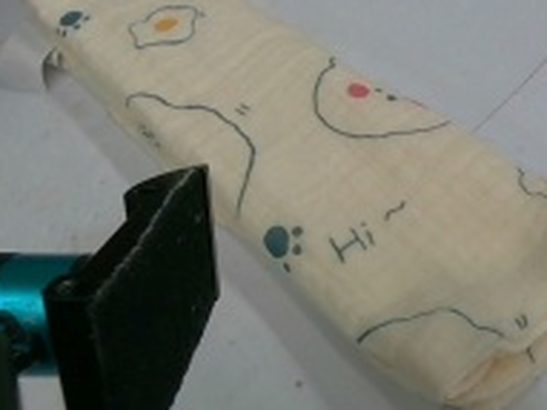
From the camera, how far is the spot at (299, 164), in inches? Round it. 8 inches
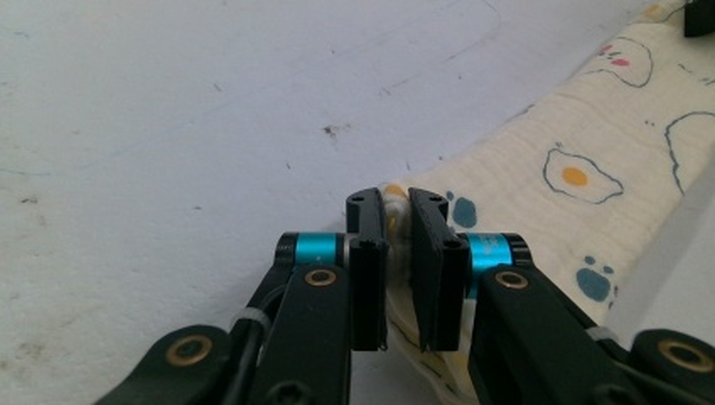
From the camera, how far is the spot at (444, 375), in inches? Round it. 4 inches
